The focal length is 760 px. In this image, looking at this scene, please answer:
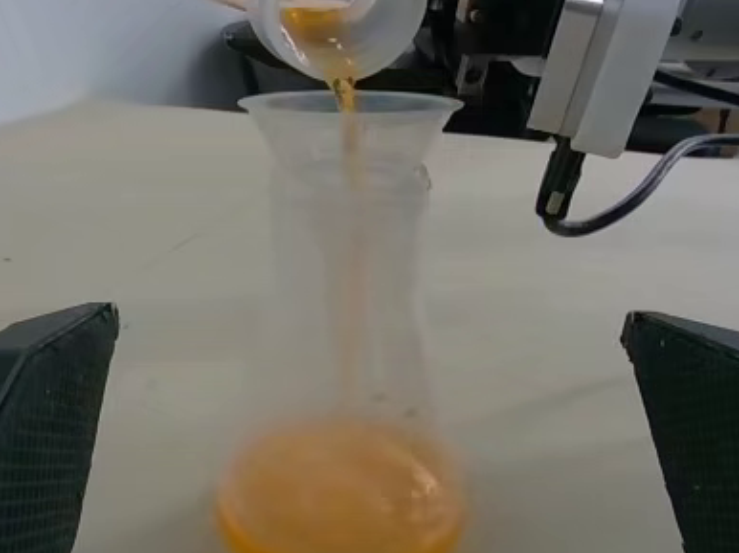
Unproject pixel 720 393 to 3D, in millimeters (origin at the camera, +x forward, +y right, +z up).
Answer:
(82, 37, -12)

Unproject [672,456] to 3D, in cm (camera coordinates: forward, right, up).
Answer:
(9.3, 3.6, -2.2)

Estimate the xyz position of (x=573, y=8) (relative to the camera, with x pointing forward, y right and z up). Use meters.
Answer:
(0.190, 0.050, 0.066)

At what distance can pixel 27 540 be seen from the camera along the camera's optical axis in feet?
0.23

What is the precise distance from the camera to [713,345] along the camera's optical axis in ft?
0.28

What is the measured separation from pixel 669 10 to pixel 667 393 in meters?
0.13

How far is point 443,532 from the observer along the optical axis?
251mm

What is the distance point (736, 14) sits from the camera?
0.25m

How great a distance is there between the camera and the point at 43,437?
0.07 metres

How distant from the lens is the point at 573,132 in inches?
8.11

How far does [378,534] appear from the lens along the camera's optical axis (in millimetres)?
246

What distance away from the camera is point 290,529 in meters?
0.24

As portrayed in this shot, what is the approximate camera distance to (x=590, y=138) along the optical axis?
204mm
